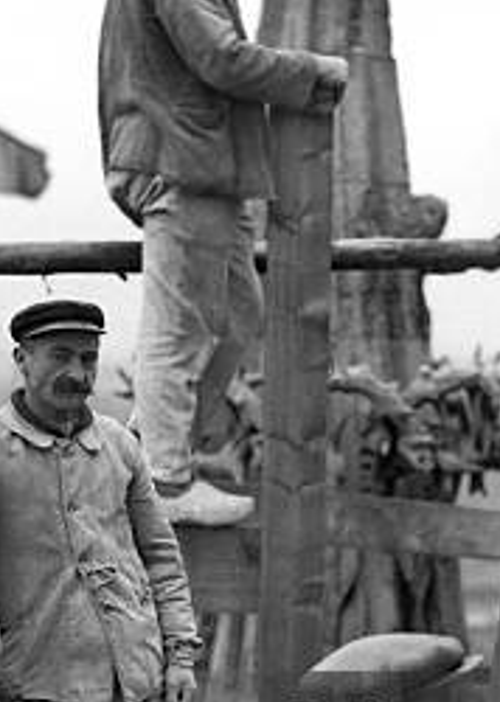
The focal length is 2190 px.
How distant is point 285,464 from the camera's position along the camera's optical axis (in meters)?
5.89

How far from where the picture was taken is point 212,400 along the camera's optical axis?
646 centimetres

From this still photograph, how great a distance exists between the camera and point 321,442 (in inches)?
233

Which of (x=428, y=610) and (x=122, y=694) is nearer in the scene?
(x=122, y=694)

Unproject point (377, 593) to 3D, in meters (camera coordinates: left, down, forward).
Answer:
(-0.74, 1.42, 12.71)

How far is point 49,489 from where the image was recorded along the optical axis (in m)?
4.99

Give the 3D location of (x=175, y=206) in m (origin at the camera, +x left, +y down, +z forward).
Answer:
(0.20, -0.40, 6.04)

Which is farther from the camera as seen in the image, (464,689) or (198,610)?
(198,610)

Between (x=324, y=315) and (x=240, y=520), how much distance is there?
0.66m

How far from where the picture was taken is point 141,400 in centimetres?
620

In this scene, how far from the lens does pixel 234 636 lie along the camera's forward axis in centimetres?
1198

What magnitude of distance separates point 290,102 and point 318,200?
0.27 metres

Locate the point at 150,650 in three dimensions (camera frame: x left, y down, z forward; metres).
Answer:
(0.23, 0.70, 5.12)

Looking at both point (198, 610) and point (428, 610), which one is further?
point (428, 610)

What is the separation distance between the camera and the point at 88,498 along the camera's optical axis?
505 centimetres

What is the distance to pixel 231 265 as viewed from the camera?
6.25m

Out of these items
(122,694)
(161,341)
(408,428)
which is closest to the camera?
(122,694)

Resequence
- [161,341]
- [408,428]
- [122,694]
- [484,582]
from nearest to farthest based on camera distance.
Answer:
[122,694] → [161,341] → [408,428] → [484,582]

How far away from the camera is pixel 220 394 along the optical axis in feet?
21.2

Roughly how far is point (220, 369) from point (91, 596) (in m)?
1.47

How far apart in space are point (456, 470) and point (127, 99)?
6.67 metres

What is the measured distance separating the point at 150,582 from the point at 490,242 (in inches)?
65.0

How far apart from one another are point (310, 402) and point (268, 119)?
80 centimetres
